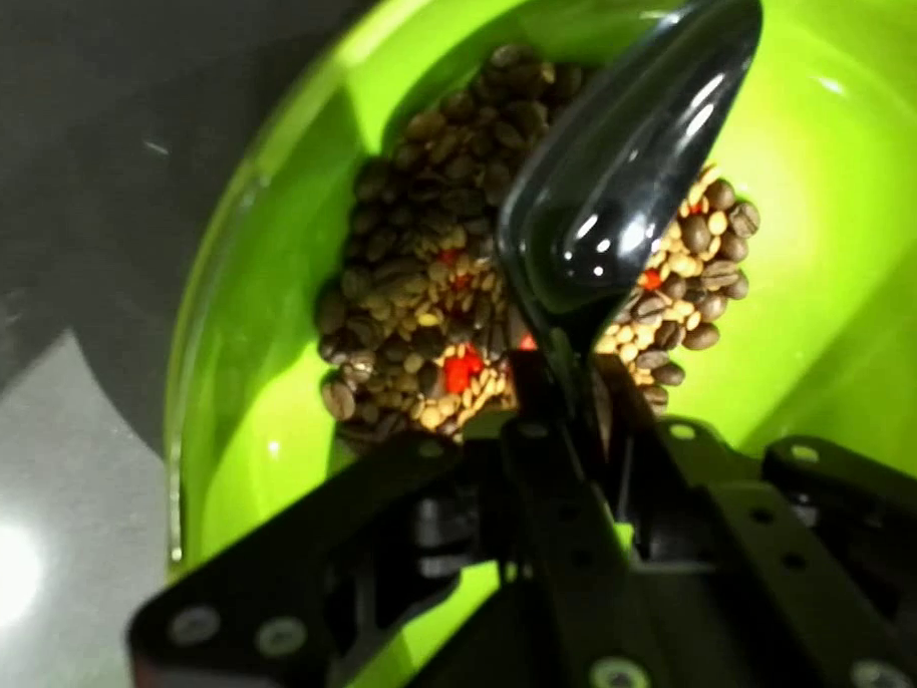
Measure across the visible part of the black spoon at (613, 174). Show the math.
Real size: about 2.9 cm
Endpoints: (543, 140), (677, 206)
Size in the image = sqrt((677 - 543)^2 + (206 - 140)^2) = 149 px
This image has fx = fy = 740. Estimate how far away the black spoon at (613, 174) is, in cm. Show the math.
Depth = focal length * real size / size in the image = 740 * 2.9 / 149 = 14.4 cm
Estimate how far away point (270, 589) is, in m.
0.09
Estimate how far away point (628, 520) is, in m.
0.14
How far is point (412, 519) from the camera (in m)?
0.11
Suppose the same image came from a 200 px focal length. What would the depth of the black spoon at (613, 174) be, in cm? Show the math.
Depth = focal length * real size / size in the image = 200 * 2.9 / 149 = 3.9 cm
